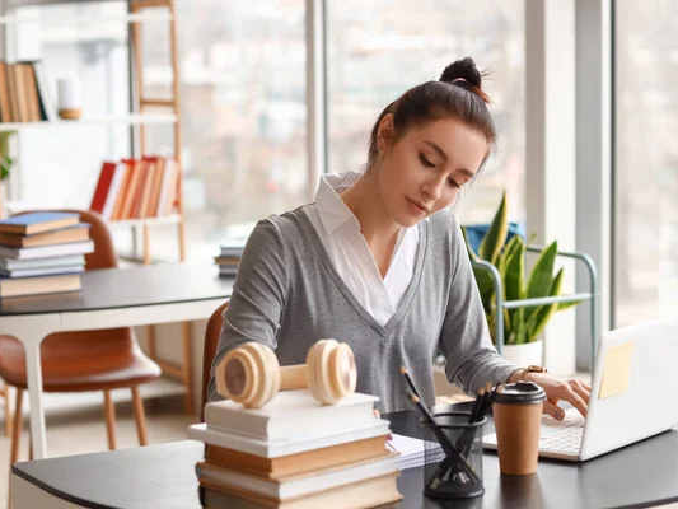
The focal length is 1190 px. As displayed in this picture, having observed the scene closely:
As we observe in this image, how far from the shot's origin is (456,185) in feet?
5.93

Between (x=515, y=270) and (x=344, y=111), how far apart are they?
67.1 inches

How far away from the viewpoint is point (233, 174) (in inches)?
205

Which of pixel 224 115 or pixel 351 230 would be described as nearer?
pixel 351 230

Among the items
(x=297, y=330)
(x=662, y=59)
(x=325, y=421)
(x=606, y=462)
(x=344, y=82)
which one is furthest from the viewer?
(x=344, y=82)

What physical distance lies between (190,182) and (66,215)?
2.04 meters

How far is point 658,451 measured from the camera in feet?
5.44

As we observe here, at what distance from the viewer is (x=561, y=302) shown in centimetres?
317

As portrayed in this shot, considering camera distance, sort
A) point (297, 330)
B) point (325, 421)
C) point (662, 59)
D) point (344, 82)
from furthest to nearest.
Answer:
point (344, 82) → point (662, 59) → point (297, 330) → point (325, 421)

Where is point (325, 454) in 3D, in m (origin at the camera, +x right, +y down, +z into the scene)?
(-0.02, 0.22, 1.32)

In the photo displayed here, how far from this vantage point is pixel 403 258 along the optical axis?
2.03 metres

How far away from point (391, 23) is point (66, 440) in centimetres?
198

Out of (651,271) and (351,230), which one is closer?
(351,230)

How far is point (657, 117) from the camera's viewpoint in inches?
131

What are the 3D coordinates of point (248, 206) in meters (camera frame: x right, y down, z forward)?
(-0.39, -0.21, 5.18)

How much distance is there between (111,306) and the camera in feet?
9.92

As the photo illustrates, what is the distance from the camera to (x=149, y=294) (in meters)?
3.22

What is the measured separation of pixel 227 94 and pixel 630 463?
152 inches

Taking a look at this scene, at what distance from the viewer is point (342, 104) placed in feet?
15.3

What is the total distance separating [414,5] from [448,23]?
0.21 metres

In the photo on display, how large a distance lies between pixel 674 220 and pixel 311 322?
1680 mm

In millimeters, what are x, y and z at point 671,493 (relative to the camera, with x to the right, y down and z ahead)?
(407, 292, 1453)
